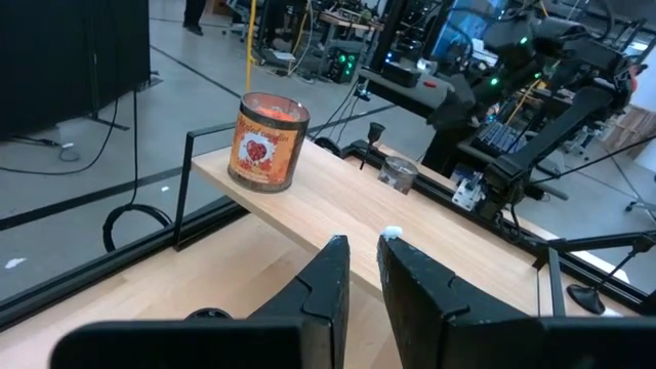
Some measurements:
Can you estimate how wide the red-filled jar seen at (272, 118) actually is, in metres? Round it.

0.07 metres.

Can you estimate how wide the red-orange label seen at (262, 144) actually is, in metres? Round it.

0.06 metres.

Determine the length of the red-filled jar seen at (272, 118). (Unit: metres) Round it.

0.11 metres.

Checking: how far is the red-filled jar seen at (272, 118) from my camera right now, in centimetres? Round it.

33 centimetres.

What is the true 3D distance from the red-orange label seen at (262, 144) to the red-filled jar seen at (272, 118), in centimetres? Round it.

3 centimetres.

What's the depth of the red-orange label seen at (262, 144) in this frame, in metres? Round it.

0.34 metres.

